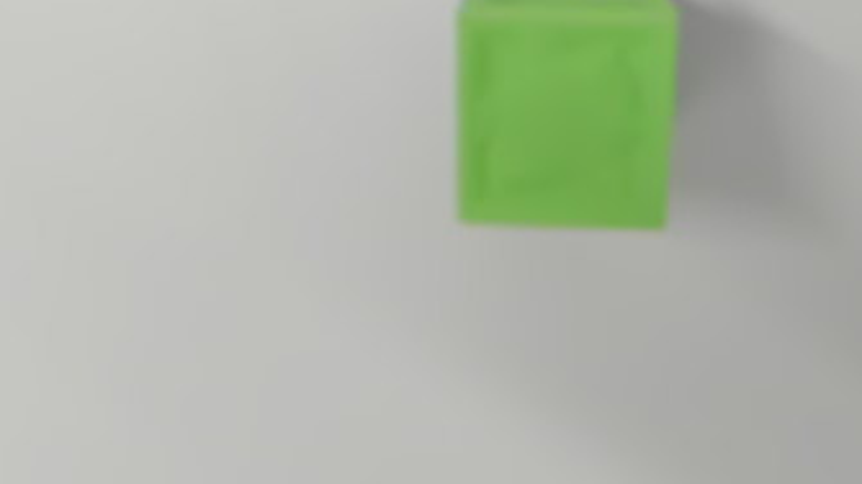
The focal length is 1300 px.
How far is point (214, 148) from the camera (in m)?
0.428
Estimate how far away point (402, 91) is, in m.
0.422
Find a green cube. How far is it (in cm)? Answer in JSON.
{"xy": [562, 57], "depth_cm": 31.7}
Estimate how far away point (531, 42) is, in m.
0.316
